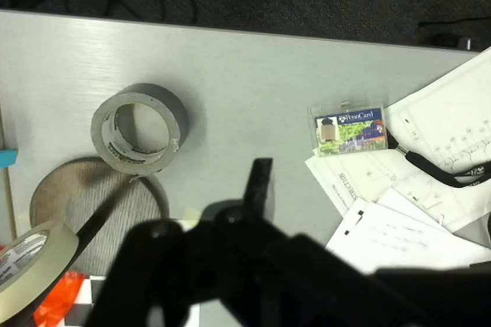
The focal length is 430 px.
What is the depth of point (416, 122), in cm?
56.5
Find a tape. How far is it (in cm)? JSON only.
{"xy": [132, 161], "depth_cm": 52.1}
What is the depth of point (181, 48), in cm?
52.5
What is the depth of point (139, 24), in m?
0.52
